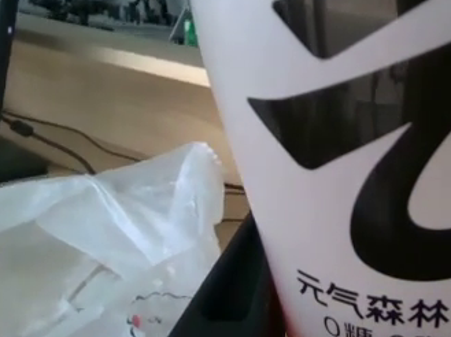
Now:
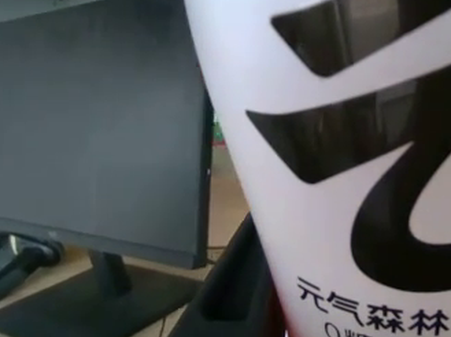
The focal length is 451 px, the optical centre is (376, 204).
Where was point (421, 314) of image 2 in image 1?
moved
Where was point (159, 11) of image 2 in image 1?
out of view
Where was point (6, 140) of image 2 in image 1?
out of view
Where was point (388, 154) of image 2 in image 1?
moved
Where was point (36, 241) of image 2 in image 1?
out of view
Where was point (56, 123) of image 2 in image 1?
out of view
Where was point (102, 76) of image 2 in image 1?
out of view
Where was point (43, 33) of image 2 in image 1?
out of view
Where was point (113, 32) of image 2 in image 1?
out of view
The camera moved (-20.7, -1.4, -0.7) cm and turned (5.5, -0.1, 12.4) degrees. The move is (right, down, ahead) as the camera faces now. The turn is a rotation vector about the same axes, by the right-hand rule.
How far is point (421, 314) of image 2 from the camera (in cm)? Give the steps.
In image 1: it moved, so can't triangulate
Estimated depth ≈ 7.0 cm
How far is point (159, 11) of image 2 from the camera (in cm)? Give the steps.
In image 1: out of view, so can't triangulate
Estimated depth ≈ 45.3 cm
